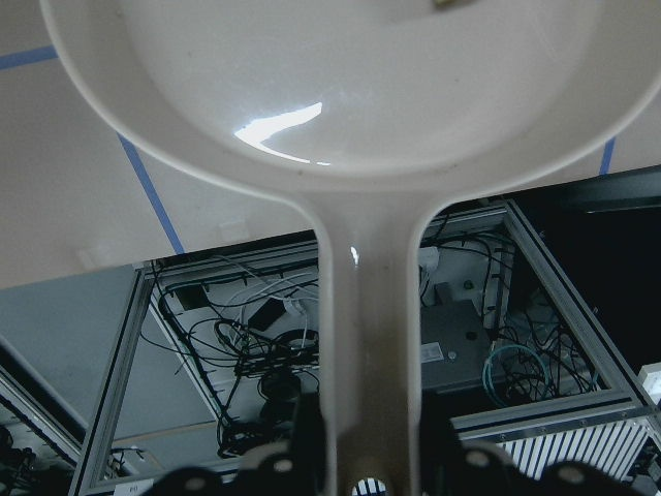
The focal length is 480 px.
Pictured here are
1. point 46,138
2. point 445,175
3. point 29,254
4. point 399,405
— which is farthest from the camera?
point 29,254

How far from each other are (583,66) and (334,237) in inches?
5.00

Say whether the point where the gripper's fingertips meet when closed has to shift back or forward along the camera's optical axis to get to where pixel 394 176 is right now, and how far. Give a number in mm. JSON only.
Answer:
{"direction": "forward", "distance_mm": 33}

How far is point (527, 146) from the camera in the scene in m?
0.182

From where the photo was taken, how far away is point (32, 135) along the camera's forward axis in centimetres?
44.6

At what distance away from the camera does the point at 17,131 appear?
1.451 ft

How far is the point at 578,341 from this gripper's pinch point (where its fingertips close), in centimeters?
64.3

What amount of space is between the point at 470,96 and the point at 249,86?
92 mm

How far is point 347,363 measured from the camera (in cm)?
14.1

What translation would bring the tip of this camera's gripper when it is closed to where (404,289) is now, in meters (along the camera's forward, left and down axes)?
(-0.015, -0.010, -0.046)

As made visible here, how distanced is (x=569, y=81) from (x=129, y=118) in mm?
166

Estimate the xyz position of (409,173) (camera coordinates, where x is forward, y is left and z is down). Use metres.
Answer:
(0.198, -0.032, -0.032)

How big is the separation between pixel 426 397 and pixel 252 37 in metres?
0.153

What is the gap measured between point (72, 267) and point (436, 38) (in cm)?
51.0

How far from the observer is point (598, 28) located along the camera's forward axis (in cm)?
18.5

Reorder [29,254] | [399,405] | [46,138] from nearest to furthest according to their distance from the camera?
[399,405] → [46,138] → [29,254]

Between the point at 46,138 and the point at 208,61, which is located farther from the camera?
the point at 46,138

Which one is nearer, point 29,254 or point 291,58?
point 291,58

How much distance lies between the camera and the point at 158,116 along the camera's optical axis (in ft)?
0.573

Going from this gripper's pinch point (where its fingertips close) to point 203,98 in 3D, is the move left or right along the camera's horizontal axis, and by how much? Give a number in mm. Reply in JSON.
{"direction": "left", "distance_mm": 64}

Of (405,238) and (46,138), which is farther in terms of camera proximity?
(46,138)

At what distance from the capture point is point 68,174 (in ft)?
1.566

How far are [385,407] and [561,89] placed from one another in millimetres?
144

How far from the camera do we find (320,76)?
200mm

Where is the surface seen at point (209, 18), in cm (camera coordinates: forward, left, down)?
(19.1, 4.9, -9.2)

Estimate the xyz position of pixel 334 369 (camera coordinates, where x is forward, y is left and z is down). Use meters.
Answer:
(0.139, -0.001, 0.035)

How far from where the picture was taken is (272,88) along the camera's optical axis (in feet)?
0.658
